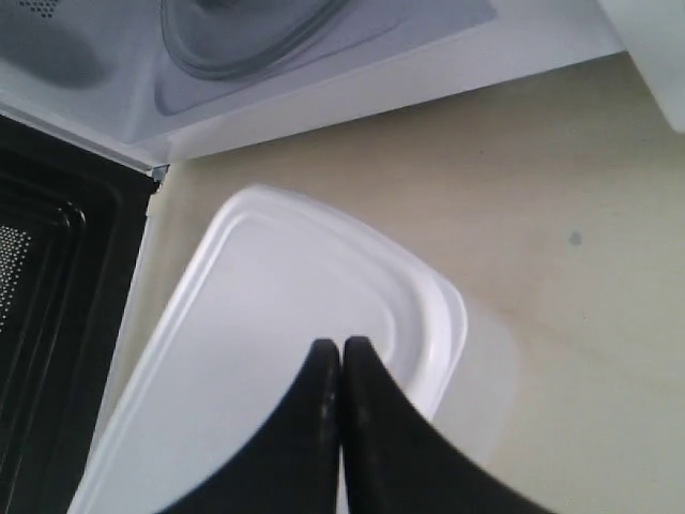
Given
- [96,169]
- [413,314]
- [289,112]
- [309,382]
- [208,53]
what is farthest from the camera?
[96,169]

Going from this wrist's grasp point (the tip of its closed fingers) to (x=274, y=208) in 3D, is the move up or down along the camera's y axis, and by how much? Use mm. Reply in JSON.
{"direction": "up", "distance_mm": 42}

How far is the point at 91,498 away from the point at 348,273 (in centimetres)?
15.1

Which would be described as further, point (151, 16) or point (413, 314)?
point (151, 16)

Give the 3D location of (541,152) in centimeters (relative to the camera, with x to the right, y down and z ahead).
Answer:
(7.8, -3.2, 20.7)

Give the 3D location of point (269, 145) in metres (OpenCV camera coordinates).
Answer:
(-0.047, -0.058, 0.346)

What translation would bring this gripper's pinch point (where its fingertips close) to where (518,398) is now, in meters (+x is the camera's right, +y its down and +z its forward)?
(0.062, 0.025, 0.062)

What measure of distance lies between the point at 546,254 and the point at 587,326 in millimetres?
30

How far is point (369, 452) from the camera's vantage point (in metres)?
0.073

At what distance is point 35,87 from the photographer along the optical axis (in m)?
0.330

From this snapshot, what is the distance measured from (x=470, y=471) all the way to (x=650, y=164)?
0.488 ft

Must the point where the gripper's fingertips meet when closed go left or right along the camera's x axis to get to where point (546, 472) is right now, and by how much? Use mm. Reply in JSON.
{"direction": "right", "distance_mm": 66}

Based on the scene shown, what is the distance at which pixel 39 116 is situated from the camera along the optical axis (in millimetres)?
332

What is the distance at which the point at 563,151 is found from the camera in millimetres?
200

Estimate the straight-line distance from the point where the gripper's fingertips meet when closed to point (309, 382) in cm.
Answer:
2.7

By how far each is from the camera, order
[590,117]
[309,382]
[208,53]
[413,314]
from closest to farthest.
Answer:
[309,382]
[413,314]
[590,117]
[208,53]

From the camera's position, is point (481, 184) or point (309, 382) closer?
point (309, 382)

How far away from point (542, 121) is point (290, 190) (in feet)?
0.500

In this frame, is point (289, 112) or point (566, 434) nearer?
point (566, 434)

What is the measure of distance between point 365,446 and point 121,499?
0.178m

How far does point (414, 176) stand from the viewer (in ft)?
0.818

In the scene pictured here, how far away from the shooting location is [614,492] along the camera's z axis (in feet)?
0.505

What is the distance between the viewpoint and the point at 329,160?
29.8cm

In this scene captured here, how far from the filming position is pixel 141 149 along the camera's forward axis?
361 mm

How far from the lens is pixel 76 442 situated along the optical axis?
32.3cm

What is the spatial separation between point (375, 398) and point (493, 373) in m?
0.116

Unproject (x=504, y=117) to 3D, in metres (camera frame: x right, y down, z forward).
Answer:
(0.070, -0.050, 0.225)
